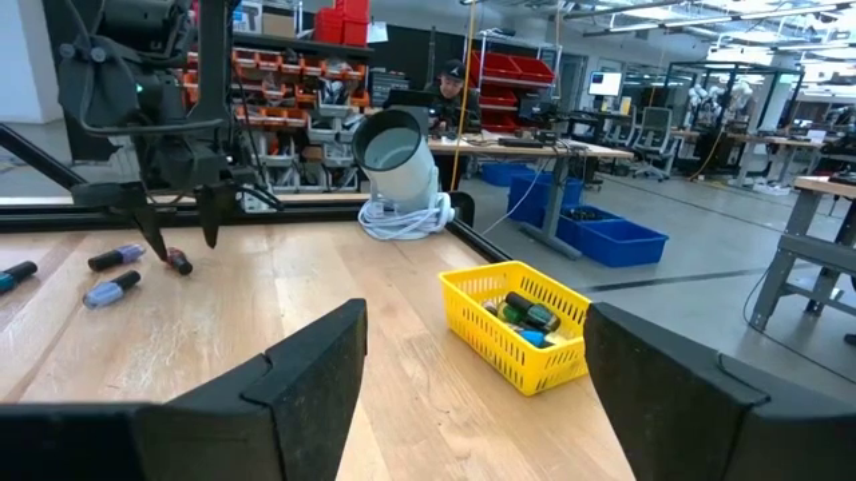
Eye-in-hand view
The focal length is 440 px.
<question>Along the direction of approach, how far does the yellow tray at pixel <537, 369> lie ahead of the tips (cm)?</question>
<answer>The forward distance from the fingertips along the gripper's pointing direction to the yellow tray at pixel <537, 369> is 19.1 centimeters.</answer>
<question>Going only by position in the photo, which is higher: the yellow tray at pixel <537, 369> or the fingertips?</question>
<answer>In the photo, the fingertips appear higher than the yellow tray at pixel <537, 369>.</answer>
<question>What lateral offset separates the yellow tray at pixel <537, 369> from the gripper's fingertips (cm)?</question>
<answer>I need to move sideways to line up with the yellow tray at pixel <537, 369>, and the move is 7.4 centimeters to the right.</answer>
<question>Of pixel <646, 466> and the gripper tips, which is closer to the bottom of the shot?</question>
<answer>Pixel <646, 466> is nearer the bottom of the shot than the gripper tips.</answer>
